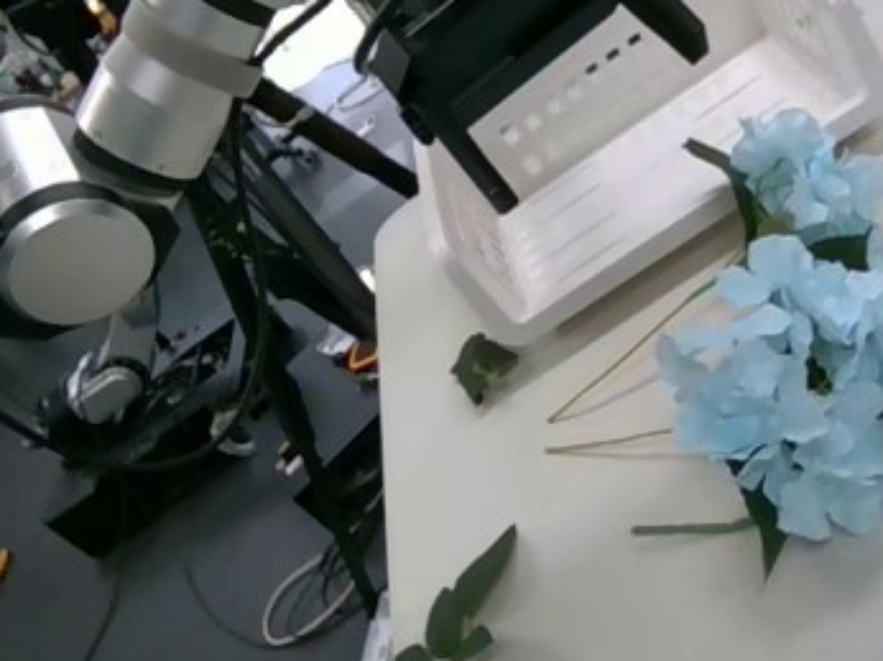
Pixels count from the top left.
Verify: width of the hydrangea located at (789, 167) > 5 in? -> No
